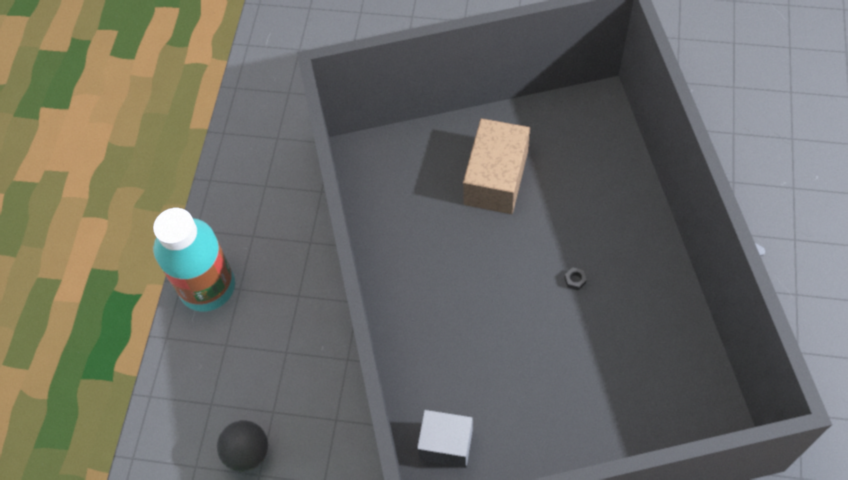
Query: Relative to the camera, is point x=1, y=90 nearer than point x=577, y=370? Reply YES or NO.
Result: NO
Query: Does the nut near x=575, y=273 lie beyond 70 cm of the camera? Reply YES or NO.
Result: YES
Query: Tell me if the block near x=445, y=438 is nearer to the camera than 40 cm. Reply YES or NO.
Result: NO
Query: Which is closer to where the photo was taken from, point x=539, y=26 or point x=41, y=33?
Result: point x=539, y=26
Query: The block near x=445, y=438 from the box near x=496, y=166, distance in centimeters? Leave out the unit.
Result: 24.2
Query: What is the depth value of the box near x=496, y=166 in centimeters? Leave out the unit.
Result: 87.5
